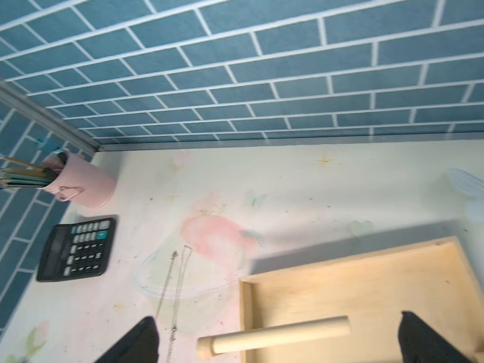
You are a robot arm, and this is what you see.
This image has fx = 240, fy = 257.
The gripper's remaining advance to be level with the stand @ 245,321 is 176 millimetres.
Compared with the fingertips, the stand @ 245,321 sits off to the side by 40 millimetres left.
